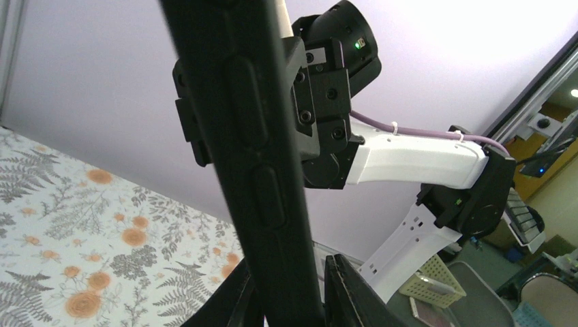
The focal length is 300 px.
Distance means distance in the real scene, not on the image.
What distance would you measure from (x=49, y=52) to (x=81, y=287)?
470 millimetres

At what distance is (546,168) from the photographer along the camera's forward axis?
21.57 inches

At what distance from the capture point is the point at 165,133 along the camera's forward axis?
67.7 centimetres

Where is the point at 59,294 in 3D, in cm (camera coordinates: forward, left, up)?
(40.0, 31.6, -18.1)

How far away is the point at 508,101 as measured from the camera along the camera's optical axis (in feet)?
2.283

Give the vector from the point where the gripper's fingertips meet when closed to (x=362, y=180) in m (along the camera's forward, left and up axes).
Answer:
(0.216, -0.074, 0.016)

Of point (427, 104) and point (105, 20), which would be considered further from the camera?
point (427, 104)

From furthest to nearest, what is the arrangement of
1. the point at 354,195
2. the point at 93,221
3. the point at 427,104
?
the point at 354,195
the point at 427,104
the point at 93,221

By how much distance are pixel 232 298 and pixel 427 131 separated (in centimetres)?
34.9

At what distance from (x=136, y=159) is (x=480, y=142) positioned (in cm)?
68.9

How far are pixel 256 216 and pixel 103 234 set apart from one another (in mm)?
572

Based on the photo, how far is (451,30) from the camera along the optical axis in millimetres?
617

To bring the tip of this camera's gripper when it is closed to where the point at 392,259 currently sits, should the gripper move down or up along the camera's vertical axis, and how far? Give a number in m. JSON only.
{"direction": "down", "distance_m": 0.113}

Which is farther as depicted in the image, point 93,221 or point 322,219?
point 322,219

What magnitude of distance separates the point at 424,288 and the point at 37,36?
43.65 inches

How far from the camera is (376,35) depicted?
609mm

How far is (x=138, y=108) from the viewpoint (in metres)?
0.649

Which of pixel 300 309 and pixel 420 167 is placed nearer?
pixel 300 309

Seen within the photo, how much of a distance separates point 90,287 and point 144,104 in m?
0.382

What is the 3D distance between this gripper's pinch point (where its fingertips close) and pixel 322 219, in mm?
738

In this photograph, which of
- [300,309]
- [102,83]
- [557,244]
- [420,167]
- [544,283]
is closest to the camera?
[300,309]

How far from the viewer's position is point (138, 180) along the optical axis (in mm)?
717

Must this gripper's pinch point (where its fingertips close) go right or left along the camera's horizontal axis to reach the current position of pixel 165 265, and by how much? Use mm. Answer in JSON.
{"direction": "left", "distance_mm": 226}

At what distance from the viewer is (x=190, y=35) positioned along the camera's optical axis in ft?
0.120

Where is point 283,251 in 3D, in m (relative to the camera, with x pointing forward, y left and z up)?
(0.058, 0.001, -0.017)

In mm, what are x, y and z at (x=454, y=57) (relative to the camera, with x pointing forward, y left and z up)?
(641, -360, 230)

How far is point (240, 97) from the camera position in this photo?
1.59 inches
